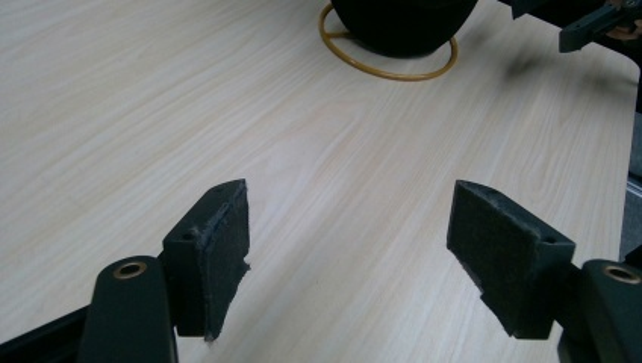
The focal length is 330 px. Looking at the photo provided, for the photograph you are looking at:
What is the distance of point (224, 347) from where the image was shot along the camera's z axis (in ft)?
0.593

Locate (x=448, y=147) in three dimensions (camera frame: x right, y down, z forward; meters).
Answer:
(0.112, -0.030, 0.287)

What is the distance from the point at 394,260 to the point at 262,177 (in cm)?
11.1

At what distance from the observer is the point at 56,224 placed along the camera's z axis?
0.672ft

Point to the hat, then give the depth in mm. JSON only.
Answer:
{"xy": [402, 23], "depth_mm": 320}

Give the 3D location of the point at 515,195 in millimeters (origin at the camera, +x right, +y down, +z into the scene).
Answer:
(159, 11, 267)

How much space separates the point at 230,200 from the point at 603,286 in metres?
0.082

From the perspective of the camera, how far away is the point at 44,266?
0.625ft

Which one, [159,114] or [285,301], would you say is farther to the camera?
[159,114]

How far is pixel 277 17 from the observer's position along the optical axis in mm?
362

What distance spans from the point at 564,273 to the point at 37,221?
267 mm

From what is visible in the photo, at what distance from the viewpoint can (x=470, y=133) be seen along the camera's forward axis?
0.986 ft

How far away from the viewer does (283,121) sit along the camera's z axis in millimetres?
278

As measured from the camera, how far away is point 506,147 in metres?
0.298

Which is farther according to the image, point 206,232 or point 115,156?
point 115,156

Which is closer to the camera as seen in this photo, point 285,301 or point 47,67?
point 285,301

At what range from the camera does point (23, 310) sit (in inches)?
6.98

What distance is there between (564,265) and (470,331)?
0.515 ft
